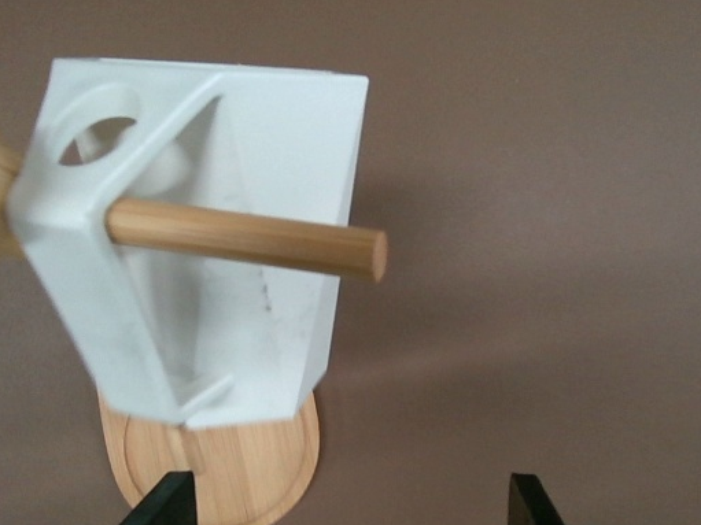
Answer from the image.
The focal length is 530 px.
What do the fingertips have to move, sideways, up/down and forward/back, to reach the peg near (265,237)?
1.2 cm to the left; 8.0 cm up; 5.7 cm back.
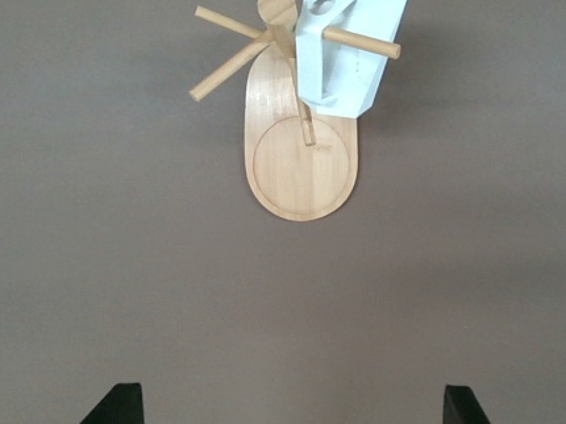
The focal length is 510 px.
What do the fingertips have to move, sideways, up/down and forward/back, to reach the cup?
3.0 cm to the right; 16.6 cm up; 23.5 cm forward.
